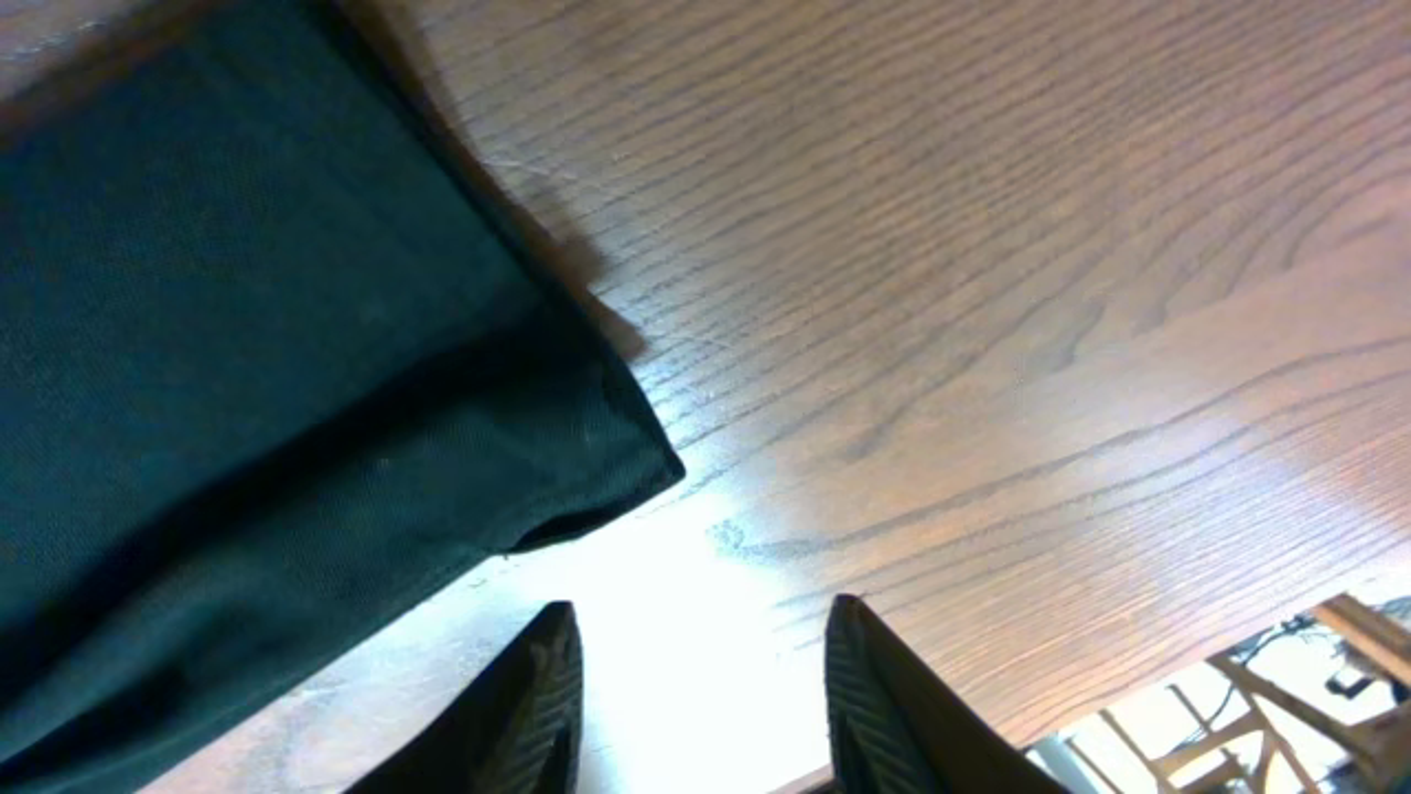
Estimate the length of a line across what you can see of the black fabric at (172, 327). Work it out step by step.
Real size ≈ 14.1 cm
Opposite edges: (57, 123), (352, 646)
Apparent size = √((352 - 57)² + (646 - 123)²) = 600 px
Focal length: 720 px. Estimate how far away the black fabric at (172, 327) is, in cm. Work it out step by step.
Distance = focal length · real size / apparent size = 720 · 14.1 / 600 = 16.9 cm
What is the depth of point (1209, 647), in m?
0.40
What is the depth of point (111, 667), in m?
0.18
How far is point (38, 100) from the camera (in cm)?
12.4
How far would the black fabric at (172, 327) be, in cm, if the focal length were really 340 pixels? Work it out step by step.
Distance = focal length · real size / apparent size = 340 · 14.1 / 600 = 8.0 cm
